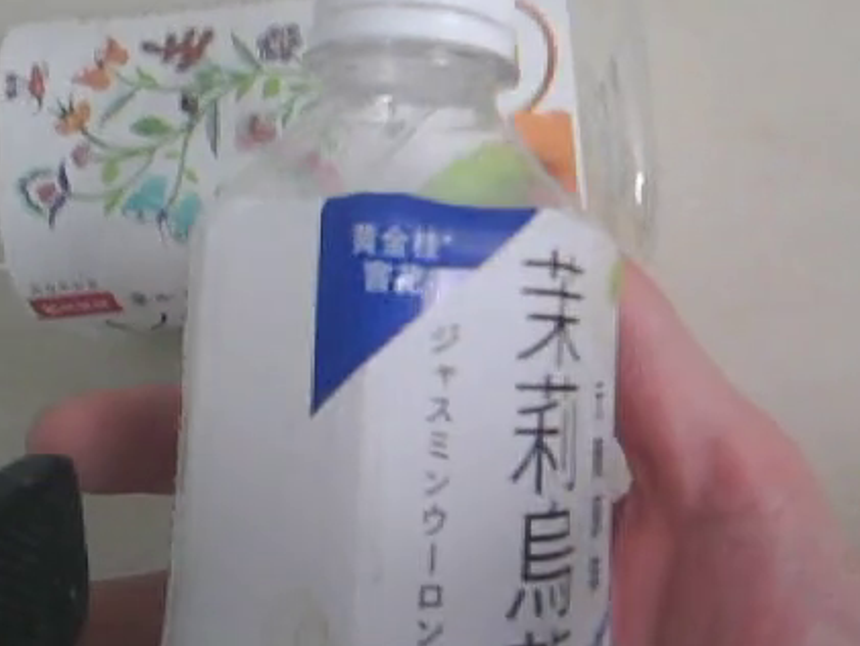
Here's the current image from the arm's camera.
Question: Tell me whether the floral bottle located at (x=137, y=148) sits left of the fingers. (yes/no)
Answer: yes

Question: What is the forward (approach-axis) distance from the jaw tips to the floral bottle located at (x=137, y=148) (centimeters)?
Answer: 9.0

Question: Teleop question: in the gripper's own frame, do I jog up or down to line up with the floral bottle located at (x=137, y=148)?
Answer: up

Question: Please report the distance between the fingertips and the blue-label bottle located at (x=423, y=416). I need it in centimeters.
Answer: 2.3

